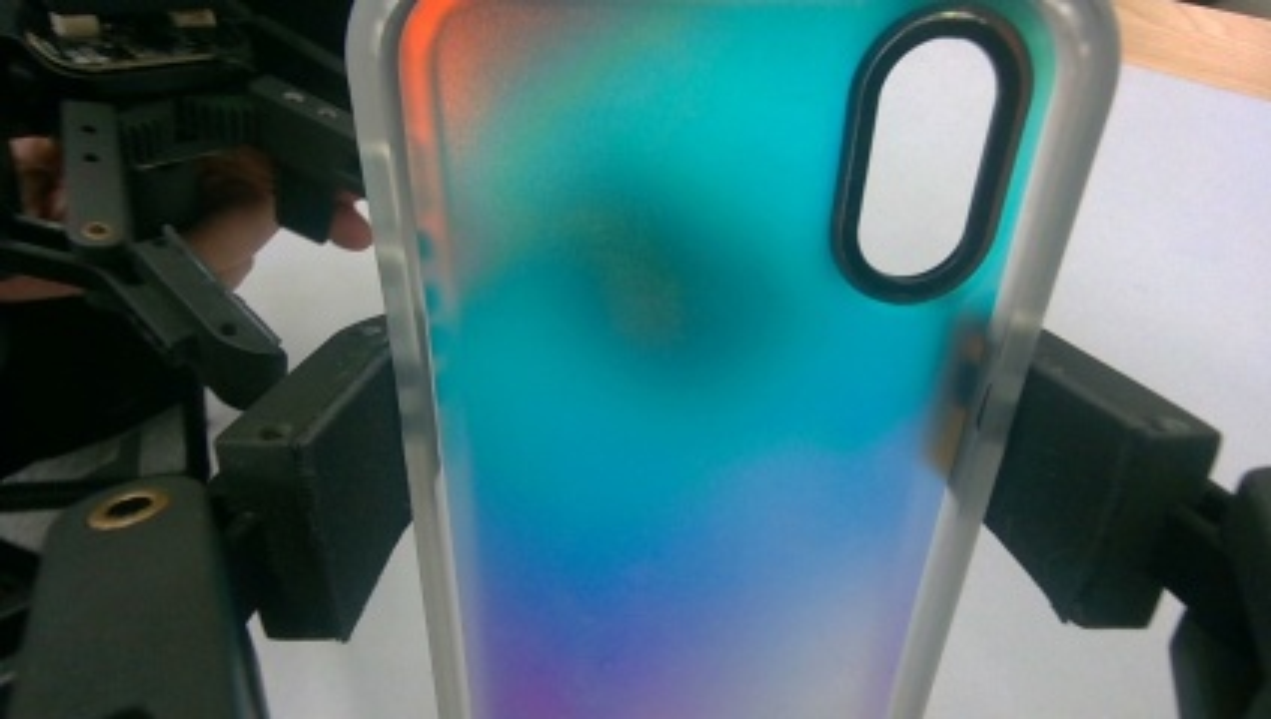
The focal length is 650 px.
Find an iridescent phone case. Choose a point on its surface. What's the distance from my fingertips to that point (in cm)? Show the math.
Where the fingertips would meet: at (686, 397), depth: about 11.2 cm
Iridescent phone case: at (708, 402), depth: about 8.6 cm
Forward = object depth - fingertip depth = 8.6 - 11.2 = -2.6 cm
Right of the fingertips: about 0.1 cm
Down from the fingertips: about -0.1 cm
Distance = sqrt(forward^2 + right^2 + down^2) = sqrt((-2.6)^2 + 0.1^2 + (-0.1)^2) = 2.6 cm
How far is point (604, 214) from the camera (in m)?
0.08
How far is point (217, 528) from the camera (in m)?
0.07
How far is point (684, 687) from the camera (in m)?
0.11
